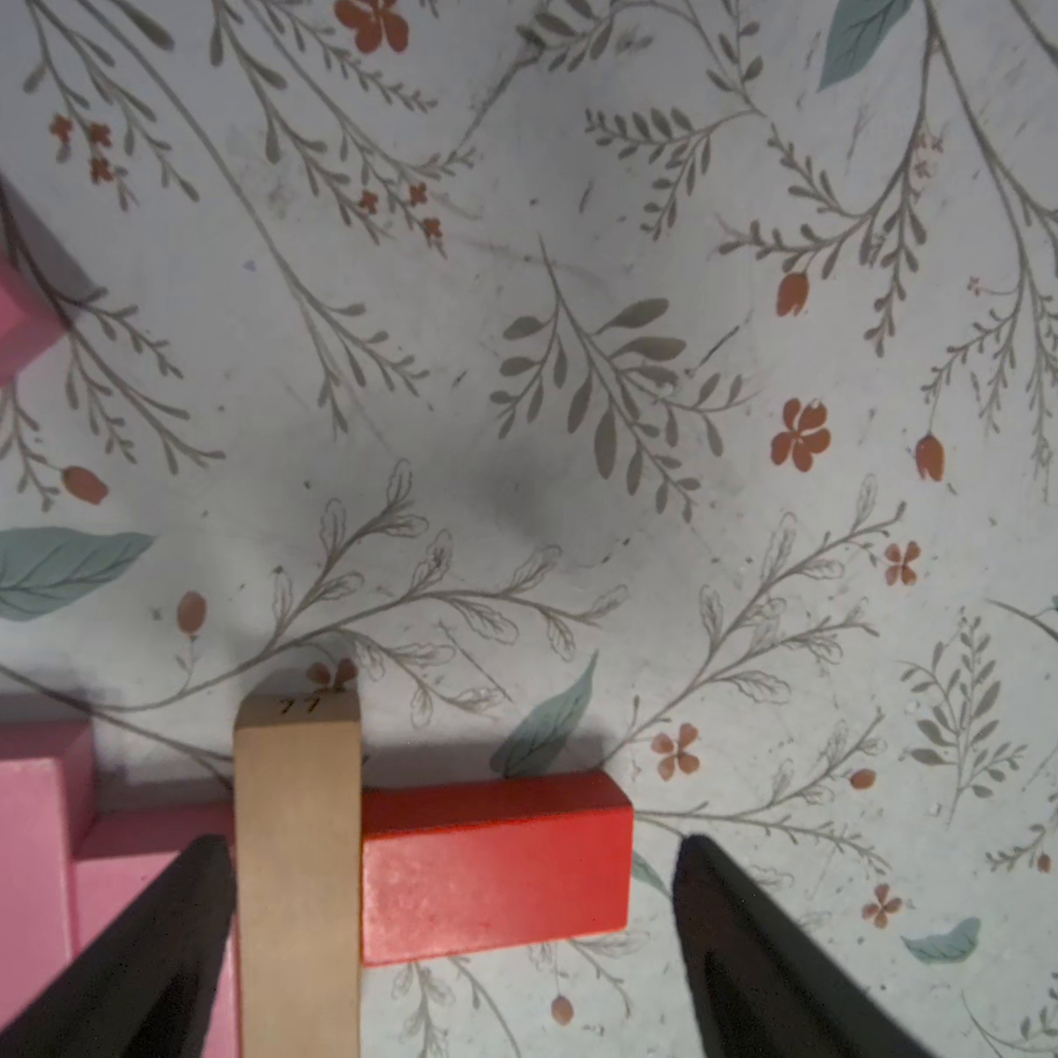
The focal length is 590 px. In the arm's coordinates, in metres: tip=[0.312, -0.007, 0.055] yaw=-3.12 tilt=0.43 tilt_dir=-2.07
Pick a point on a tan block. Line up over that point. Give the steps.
Tan block: at (294, 736)
Where the gripper would land: (411, 745)
Gap right in the image ≈ -0.025 m
Gap up in the image ≈ 0.012 m
Image right, in the arm's axes = (cos(yaw), sin(yaw)) = (cos(-3.12), sin(-3.12)) = (-1.000, -0.022)
Image up, in the arm's axes = (-sin(yaw), cos(yaw)) = (0.022, -1.000)
Move = gap right × image right + gap up × image up = -0.025 × (-1.000, -0.022) + 0.012 × (0.022, -1.000) = (0.025, -0.011) m
New position = tip + move = (0.312, -0.007) + (0.025, -0.011) = (0.337, -0.018) m
Length of the move = √(0.025² + (-0.011)²) = 0.027 m
Lined up to begin with (within 0.02 m)? 0.027 ≥ 0.02, so no
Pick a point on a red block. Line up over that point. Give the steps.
Red block: at (494, 865)
Where the gripper would land: (411, 745)
Gap right in the image ≈ 0.015 m
Gap up in the image ≈ -0.018 m
Image right, in the arm's axes = (cos(yaw), sin(yaw)) = (cos(-3.12), sin(-3.12)) = (-1.000, -0.022)
Image up, in the arm's axes = (-sin(yaw), cos(yaw)) = (0.022, -1.000)
Move = gap right × image right + gap up × image up = 0.015 × (-1.000, -0.022) + (-0.018) × (0.022, -1.000) = (-0.015, 0.018) m
New position = tip + move = (0.312, -0.007) + (-0.015, 0.018) = (0.297, 0.011) m
Length of the move = √((-0.015)² + 0.018²) = 0.023 m
Lined up to begin with (within 0.02 m)? 0.023 ≥ 0.02, so no
